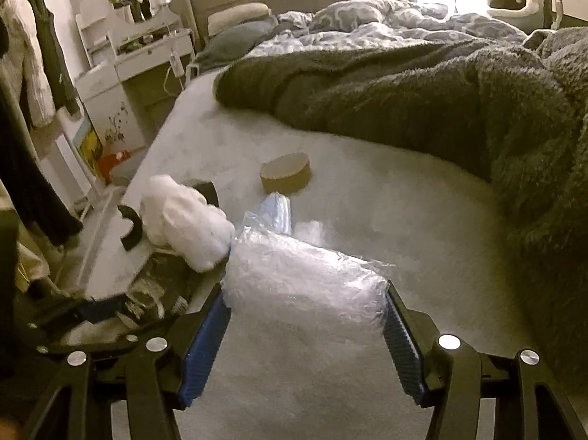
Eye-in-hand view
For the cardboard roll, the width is 5.2cm.
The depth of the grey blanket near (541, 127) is 12.6cm.
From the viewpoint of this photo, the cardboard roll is 28.8cm away.
